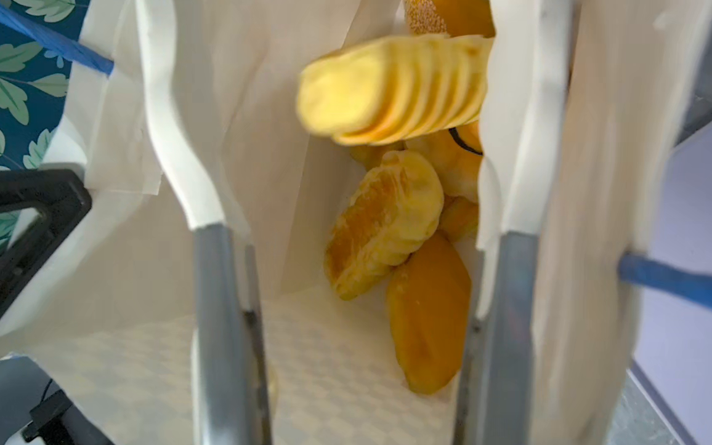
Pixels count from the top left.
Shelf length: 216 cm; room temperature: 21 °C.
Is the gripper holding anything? No, there is nothing visible between the gripper's two fingertips that it is clearly gripping.
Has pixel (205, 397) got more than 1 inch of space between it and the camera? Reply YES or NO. YES
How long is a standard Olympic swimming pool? 50 metres
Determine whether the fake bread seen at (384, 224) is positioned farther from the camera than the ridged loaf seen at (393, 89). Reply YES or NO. YES
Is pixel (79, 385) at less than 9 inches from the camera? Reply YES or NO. YES
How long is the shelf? The shelf is 216 cm long.
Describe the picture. A two-fingered gripper reaches into a pale bag holding several yellow and orange bread-like pieces, some of them ridged.
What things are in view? Several yellow and orange bread-like items, a pale bag with blue straps or handles, two gripper fingers, and a leaf-patterned fabric.
